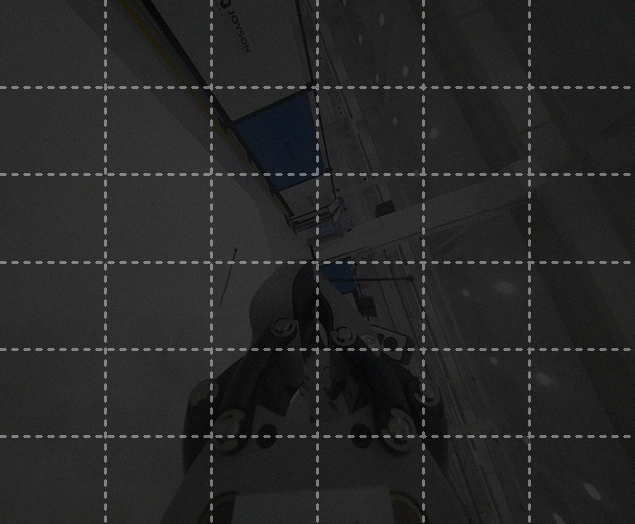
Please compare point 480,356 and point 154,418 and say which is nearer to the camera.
point 154,418
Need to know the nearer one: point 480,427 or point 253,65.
point 253,65
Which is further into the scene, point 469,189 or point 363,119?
point 363,119
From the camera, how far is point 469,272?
roughly 3.73 m
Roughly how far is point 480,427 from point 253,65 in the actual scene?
roughly 5.92 m
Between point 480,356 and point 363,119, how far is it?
roughly 5.12 m
